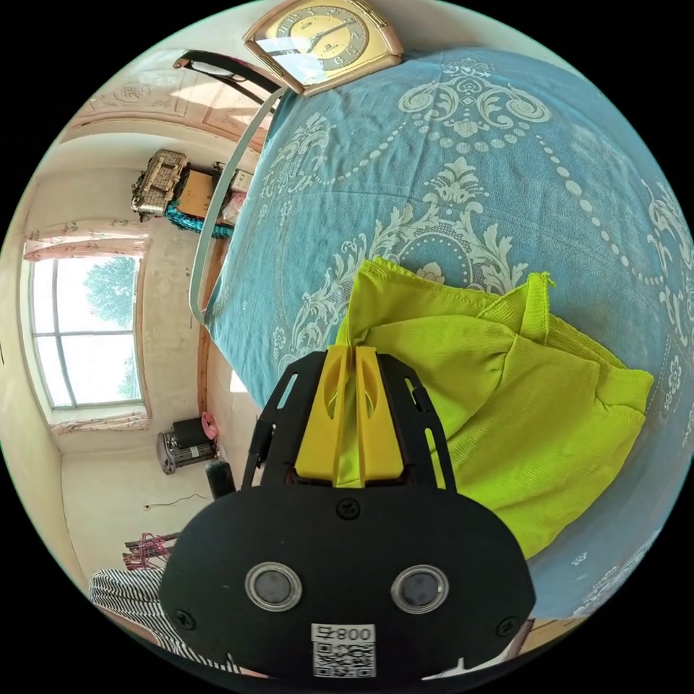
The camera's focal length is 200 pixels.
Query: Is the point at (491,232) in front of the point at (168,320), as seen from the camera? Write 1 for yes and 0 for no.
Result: 1
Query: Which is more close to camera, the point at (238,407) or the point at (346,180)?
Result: The point at (346,180).
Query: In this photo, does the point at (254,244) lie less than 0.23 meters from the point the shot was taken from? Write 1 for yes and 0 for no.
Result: 0
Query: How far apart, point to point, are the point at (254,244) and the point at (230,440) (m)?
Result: 3.12 meters.
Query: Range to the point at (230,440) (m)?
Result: 2.63 meters.
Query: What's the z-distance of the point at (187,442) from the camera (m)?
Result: 2.92 meters.
